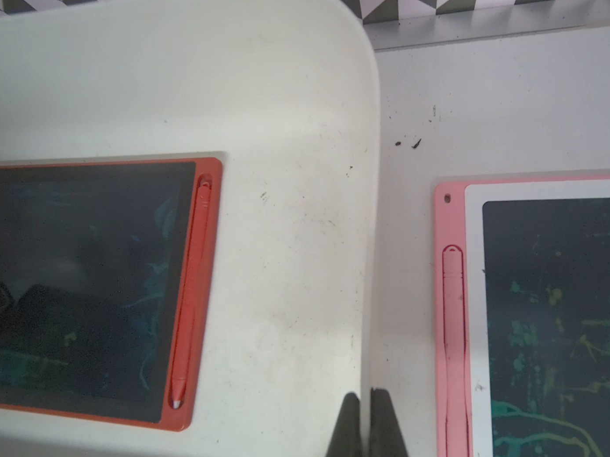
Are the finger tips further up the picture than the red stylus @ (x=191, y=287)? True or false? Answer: False
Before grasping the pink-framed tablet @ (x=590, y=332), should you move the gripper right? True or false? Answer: True
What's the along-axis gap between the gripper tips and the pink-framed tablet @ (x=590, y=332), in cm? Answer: 4.6 centimetres
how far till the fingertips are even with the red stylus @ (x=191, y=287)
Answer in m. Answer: 0.065 metres
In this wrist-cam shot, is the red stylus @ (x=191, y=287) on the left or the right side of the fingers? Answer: Left
